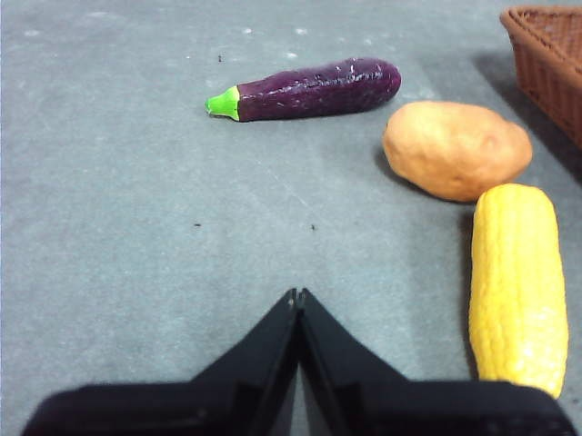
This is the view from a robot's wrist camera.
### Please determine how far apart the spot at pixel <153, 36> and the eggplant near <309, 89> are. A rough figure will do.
24 cm

